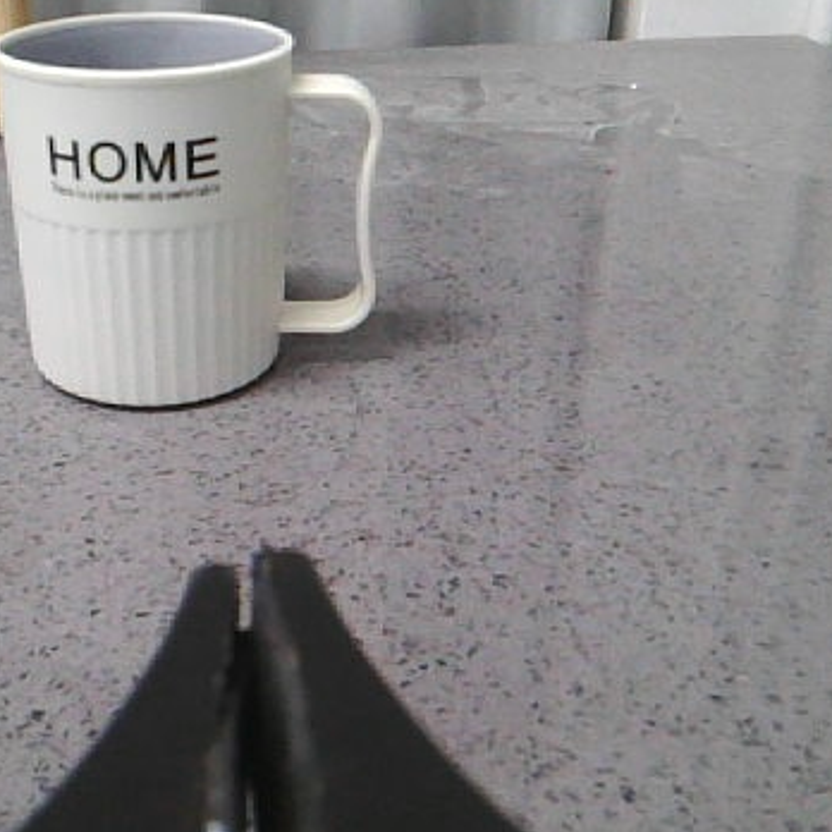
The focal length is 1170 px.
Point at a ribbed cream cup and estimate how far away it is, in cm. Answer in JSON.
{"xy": [161, 213], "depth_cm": 30.6}
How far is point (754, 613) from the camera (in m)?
0.252
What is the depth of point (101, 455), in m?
0.313
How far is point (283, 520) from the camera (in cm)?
28.4
